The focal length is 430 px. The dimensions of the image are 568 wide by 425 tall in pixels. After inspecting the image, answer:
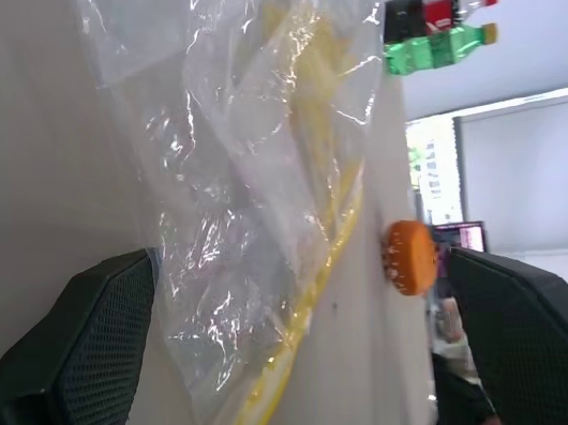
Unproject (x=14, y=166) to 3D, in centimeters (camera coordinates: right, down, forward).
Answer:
(-5.3, -0.9, 8.0)

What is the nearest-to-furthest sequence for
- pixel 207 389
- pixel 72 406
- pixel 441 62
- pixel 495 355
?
pixel 72 406, pixel 495 355, pixel 207 389, pixel 441 62

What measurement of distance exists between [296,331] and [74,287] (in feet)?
0.314

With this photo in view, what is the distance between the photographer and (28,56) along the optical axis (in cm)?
8.3

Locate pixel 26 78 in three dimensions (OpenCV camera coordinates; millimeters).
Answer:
(-52, -27, 83)

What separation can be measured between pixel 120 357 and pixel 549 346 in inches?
2.79

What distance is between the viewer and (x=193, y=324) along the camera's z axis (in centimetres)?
10.8

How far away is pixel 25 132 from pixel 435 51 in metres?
0.670

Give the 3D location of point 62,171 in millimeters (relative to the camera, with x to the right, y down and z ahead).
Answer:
(-47, -9, 87)

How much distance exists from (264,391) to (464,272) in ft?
0.235

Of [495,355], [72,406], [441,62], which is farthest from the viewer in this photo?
[441,62]

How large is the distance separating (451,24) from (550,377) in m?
0.625

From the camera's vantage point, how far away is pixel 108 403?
2.67 inches

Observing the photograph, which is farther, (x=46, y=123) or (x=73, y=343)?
(x=46, y=123)

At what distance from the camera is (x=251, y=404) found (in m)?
0.124

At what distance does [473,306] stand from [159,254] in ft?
0.232

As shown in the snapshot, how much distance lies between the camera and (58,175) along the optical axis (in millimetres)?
86

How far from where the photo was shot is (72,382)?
0.058 m

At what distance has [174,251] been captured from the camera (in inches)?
4.17

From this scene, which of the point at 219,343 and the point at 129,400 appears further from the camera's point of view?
the point at 219,343

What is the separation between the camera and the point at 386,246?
0.439 m

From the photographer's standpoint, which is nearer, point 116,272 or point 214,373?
point 116,272

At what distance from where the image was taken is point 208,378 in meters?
0.111
